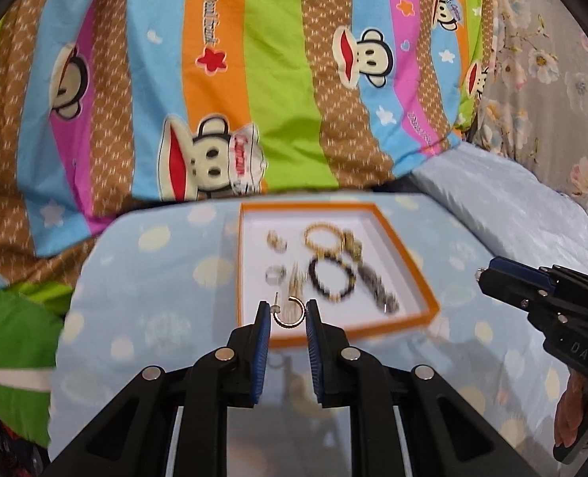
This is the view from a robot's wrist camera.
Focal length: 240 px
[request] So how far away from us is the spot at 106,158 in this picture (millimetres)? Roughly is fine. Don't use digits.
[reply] three hundred sixty-five millimetres
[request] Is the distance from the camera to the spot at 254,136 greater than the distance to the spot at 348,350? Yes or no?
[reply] yes
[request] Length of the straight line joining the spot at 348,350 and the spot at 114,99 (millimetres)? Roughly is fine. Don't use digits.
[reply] five hundred sixty-nine millimetres
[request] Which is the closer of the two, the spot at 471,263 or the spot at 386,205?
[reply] the spot at 471,263
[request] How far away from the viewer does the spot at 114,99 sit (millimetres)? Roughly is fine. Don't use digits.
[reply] three hundred thirty-seven millimetres
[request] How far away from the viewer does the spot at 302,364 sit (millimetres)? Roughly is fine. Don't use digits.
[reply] one hundred ninety-nine millimetres
